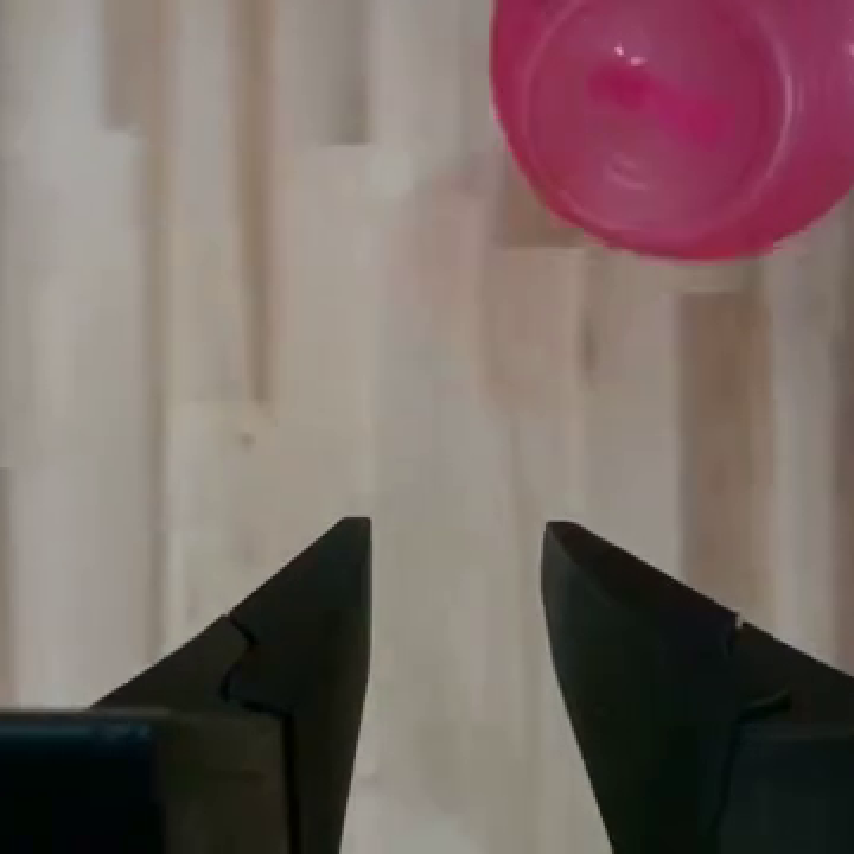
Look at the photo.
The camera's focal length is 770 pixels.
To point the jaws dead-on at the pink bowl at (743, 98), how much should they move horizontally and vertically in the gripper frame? Shift 10.2cm right and 7.4cm up.
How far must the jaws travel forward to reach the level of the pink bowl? 17.8cm forward.
